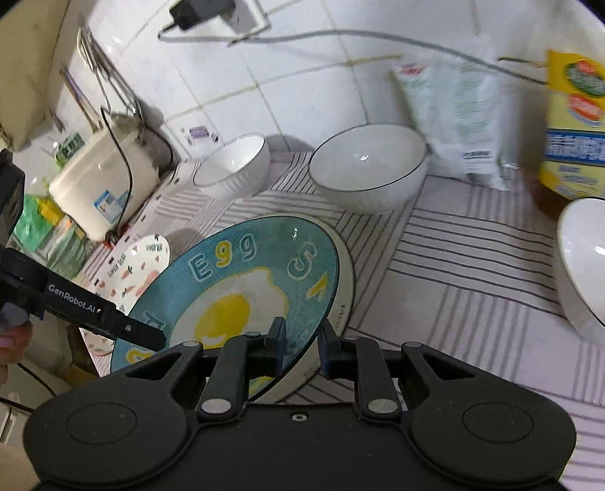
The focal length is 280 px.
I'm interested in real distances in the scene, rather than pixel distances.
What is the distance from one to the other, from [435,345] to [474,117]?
0.202 metres

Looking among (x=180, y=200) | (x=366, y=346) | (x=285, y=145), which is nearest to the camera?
(x=366, y=346)

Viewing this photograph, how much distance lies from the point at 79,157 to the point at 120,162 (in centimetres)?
10.0

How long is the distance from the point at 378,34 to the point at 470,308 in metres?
0.281

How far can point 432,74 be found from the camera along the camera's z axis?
20.9 cm

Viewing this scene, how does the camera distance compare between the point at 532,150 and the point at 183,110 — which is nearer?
the point at 532,150

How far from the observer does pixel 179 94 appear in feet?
1.354

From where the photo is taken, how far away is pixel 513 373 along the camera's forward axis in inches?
5.95

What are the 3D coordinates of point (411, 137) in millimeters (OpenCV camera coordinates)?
(121, -137, 277)

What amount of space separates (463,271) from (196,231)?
36.5 cm

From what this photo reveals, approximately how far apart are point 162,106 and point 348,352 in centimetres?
58.5

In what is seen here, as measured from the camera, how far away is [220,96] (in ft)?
1.265

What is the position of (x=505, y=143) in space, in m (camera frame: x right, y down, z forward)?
(0.227, -0.131, 0.236)

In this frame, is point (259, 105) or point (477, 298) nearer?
point (477, 298)

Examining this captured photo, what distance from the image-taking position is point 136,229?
1.692ft

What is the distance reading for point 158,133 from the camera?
0.542 meters

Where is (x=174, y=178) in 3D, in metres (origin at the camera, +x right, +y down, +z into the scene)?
(-0.301, -0.189, 0.589)

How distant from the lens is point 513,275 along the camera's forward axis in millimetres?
195

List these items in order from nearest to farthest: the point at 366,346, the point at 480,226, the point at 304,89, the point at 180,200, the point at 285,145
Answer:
1. the point at 366,346
2. the point at 480,226
3. the point at 304,89
4. the point at 285,145
5. the point at 180,200

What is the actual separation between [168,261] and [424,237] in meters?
0.327

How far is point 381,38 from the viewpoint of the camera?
21.9cm

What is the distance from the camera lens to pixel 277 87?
33.3 centimetres

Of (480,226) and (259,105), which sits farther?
(259,105)
